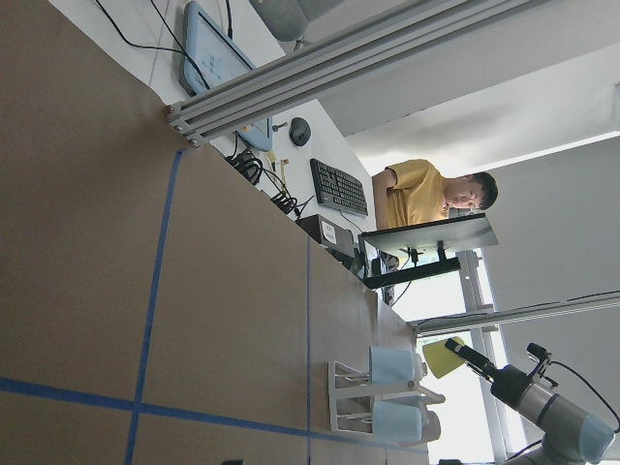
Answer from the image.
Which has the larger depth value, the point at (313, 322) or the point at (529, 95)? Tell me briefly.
The point at (529, 95) is farther.
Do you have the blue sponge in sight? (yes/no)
No.
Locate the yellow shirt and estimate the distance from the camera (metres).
(425, 190), 2.36 metres
